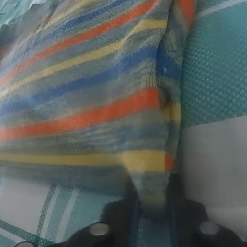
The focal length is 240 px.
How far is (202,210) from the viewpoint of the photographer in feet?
0.277

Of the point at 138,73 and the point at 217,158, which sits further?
the point at 138,73

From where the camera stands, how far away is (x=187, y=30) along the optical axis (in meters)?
0.124

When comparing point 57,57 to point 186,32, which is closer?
point 186,32

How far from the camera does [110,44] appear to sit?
0.163 meters

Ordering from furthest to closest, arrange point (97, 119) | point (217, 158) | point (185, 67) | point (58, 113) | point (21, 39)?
1. point (21, 39)
2. point (58, 113)
3. point (97, 119)
4. point (185, 67)
5. point (217, 158)

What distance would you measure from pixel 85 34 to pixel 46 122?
79 mm

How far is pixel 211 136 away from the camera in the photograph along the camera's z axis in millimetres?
93

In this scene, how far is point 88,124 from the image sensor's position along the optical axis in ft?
0.480

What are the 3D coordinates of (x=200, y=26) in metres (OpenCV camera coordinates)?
(0.041, -0.053, 0.119)

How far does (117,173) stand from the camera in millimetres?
127

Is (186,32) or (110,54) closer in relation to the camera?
(186,32)

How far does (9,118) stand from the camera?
0.737 feet

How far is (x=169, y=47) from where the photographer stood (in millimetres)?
123

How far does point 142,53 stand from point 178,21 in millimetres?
28

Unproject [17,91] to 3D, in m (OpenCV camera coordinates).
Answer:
(-0.111, -0.032, 0.233)

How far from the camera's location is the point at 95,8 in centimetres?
20.0

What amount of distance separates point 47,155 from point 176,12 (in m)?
0.128

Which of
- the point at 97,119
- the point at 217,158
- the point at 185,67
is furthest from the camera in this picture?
the point at 97,119

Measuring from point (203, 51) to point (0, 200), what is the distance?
0.639 feet

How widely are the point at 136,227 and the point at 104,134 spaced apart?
0.060 metres

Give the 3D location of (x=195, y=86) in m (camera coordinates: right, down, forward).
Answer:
(0.033, -0.017, 0.108)
